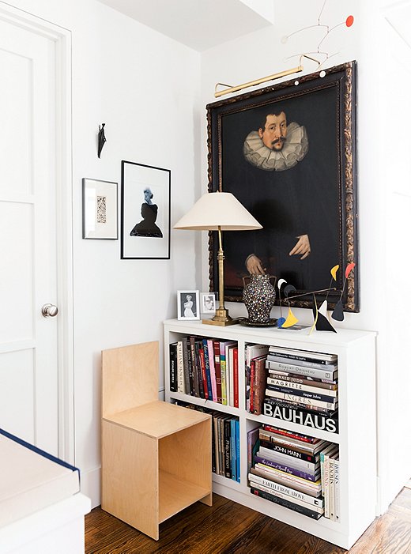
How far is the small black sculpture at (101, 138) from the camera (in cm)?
222.7
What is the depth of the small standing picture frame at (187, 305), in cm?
257.4
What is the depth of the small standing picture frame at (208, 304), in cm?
259.4
